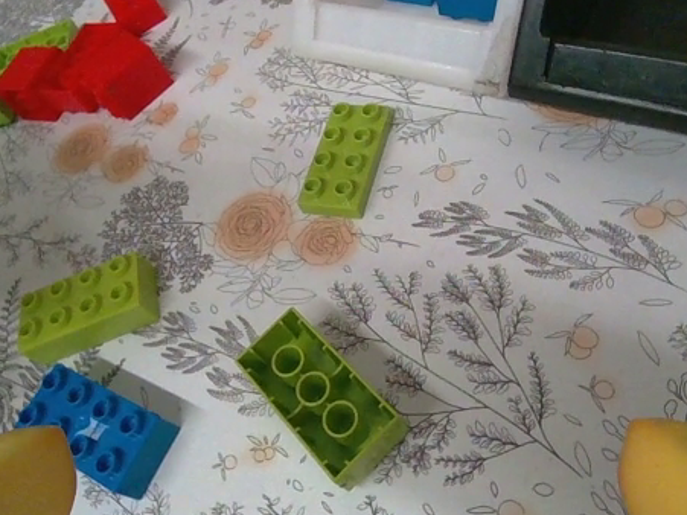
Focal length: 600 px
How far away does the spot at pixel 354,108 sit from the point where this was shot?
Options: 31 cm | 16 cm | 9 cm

31 cm

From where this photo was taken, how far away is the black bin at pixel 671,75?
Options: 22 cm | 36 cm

22 cm

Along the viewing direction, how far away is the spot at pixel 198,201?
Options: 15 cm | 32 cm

32 cm

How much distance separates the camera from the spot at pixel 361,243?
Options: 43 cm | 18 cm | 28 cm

28 cm

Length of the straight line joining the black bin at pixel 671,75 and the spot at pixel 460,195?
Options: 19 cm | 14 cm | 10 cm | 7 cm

10 cm

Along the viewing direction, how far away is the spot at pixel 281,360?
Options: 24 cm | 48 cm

24 cm

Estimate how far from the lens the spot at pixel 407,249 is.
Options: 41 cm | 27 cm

27 cm

